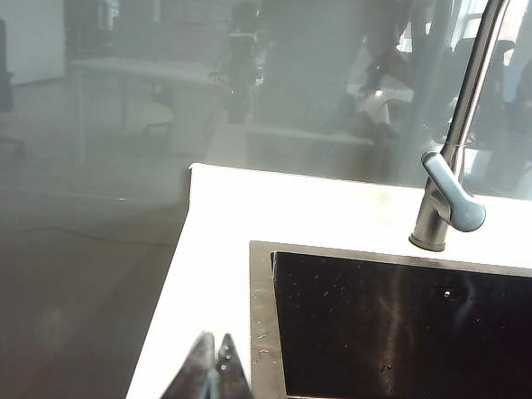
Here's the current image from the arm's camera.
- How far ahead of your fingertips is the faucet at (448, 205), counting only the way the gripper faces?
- 34.2cm.
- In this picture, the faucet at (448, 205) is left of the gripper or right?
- Right.
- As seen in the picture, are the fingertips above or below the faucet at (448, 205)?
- Below.
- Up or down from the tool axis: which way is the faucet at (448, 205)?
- Down.
